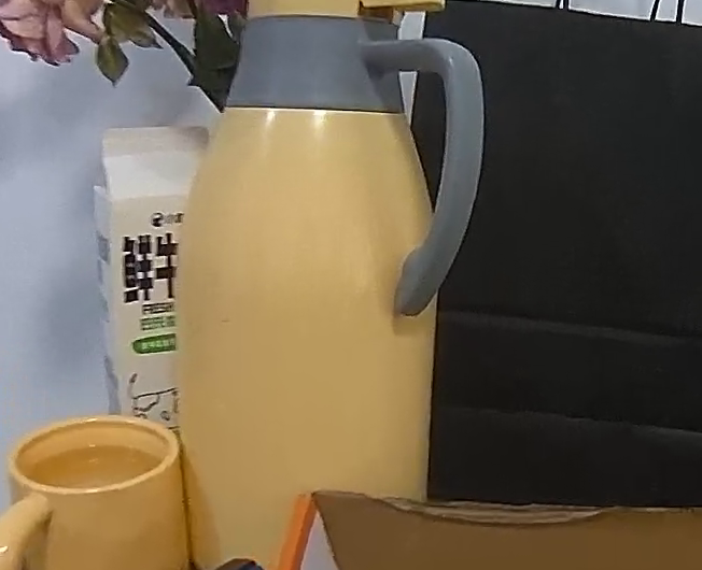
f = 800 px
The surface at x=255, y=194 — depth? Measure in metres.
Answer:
0.374 m
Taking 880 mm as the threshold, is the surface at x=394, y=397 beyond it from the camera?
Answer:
no
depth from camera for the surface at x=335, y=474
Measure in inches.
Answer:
15.4 in
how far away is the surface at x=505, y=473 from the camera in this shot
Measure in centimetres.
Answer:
52.2 cm
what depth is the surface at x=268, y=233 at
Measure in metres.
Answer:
0.371 m
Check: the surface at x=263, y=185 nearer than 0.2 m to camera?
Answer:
no
